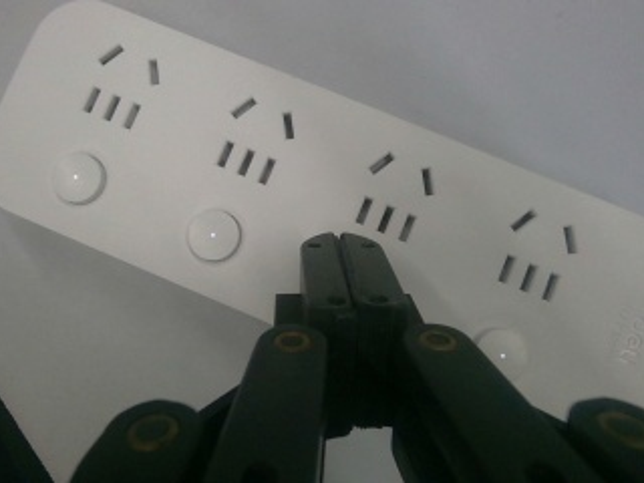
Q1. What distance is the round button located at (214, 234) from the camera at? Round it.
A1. 12 cm.

